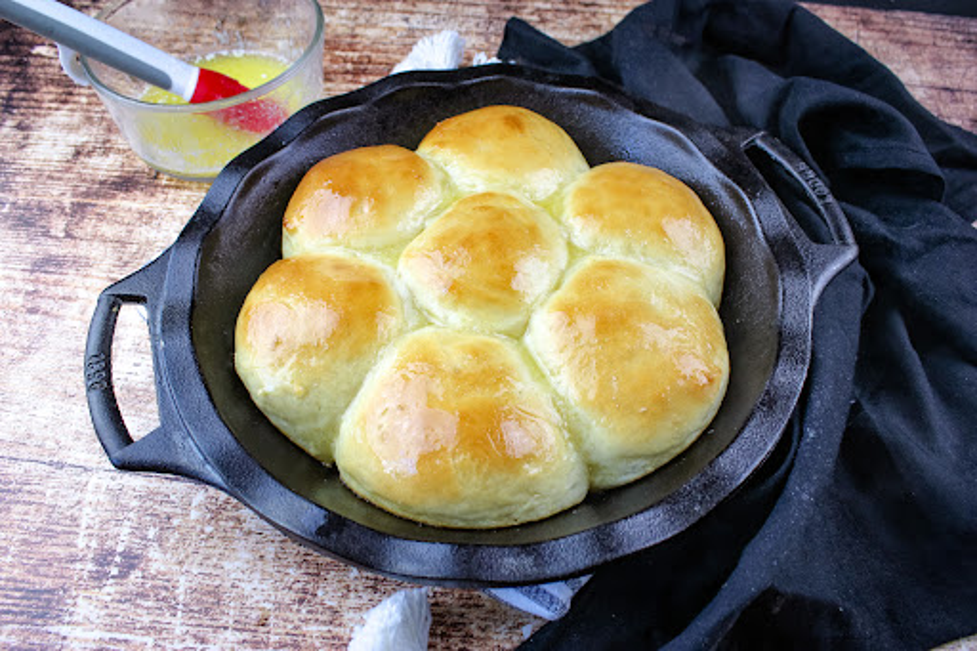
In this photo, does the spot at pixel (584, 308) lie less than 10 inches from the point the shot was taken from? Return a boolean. False
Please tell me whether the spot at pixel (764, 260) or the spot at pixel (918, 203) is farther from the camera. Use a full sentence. Comparing the spot at pixel (764, 260) with the spot at pixel (918, 203), the object at greater depth is the spot at pixel (918, 203).
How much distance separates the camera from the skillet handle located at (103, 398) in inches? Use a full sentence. The skillet handle located at (103, 398) lies at roughly 17.8 inches from the camera.
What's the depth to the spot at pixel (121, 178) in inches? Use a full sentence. The camera sees the spot at pixel (121, 178) at a depth of 25.2 inches.
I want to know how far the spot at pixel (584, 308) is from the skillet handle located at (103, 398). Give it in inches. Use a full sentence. The skillet handle located at (103, 398) lies at a distance from the spot at pixel (584, 308) of about 7.8 inches.
